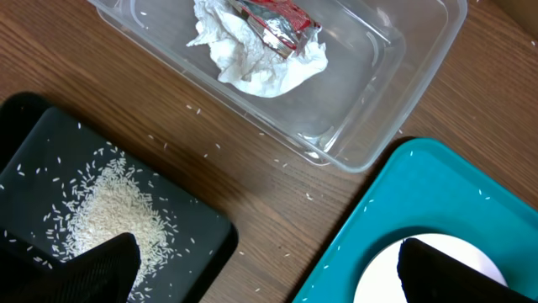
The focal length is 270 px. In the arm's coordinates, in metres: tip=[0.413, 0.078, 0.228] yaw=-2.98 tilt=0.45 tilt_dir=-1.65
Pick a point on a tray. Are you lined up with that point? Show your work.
Tray: at (430, 194)
Going straight down, the gripper lands at: (247, 175)
Gap right in the image ≈ 0.233 m
Gap up in the image ≈ -0.025 m
Image right, in the arm's axes = (cos(yaw), sin(yaw)) = (cos(-2.98), sin(-2.98)) = (-0.987, -0.161)
Image up, in the arm's axes = (-sin(yaw), cos(yaw)) = (0.161, -0.987)
Move = gap right × image right + gap up × image up = 0.233 × (-0.987, -0.161) + (-0.025) × (0.161, -0.987) = (-0.234, -0.013) m
Goal = tip + move = (0.413, 0.078) + (-0.234, -0.013) = (0.179, 0.065) m
Length of the move = √((-0.234)² + (-0.013)²) = 0.234 m
Lined up (within 0.02 m)? 0.234 ≥ 0.02, so no
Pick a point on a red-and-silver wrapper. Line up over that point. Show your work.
Red-and-silver wrapper: at (284, 26)
Going straight down, the gripper lands at: (247, 175)
Gap right in the image ≈ 0.034 m
Gap up in the image ≈ 0.153 m
Image right, in the arm's axes = (cos(yaw), sin(yaw)) = (cos(-2.98), sin(-2.98)) = (-0.987, -0.161)
Image up, in the arm's axes = (-sin(yaw), cos(yaw)) = (0.161, -0.987)
Move = gap right × image right + gap up × image up = 0.034 × (-0.987, -0.161) + 0.153 × (0.161, -0.987) = (-0.009, -0.156) m
Goal = tip + move = (0.413, 0.078) + (-0.009, -0.156) = (0.404, -0.078) m
Length of the move = √((-0.009)² + (-0.156)²) = 0.156 m
Lined up to begin with (within 0.02 m)? 0.156 ≥ 0.02, so no
